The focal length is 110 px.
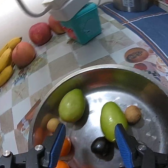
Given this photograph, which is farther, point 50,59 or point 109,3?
point 109,3

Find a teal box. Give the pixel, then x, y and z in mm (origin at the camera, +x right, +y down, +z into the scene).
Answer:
(86, 24), at (4, -129, 219)

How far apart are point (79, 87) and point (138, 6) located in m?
0.327

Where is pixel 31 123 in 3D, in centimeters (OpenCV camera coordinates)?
(-8.7, 6.3, 16.3)

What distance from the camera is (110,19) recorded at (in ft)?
0.951

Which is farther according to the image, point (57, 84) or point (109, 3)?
point (109, 3)

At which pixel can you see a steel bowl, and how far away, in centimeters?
(108,67), 16.8 centimeters

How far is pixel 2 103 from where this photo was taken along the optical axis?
261 millimetres

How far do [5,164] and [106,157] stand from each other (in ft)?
0.439

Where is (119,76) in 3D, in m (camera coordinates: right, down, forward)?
(0.053, -0.013, 0.166)

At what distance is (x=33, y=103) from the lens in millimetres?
222

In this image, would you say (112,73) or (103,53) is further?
(103,53)

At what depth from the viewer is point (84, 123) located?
0.558 feet

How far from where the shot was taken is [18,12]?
28.0cm

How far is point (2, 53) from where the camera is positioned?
29.1 cm

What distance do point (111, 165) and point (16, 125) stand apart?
21.4 centimetres

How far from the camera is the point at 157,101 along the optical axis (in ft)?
0.437

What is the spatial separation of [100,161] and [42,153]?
109mm

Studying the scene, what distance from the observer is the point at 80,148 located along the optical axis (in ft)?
0.499
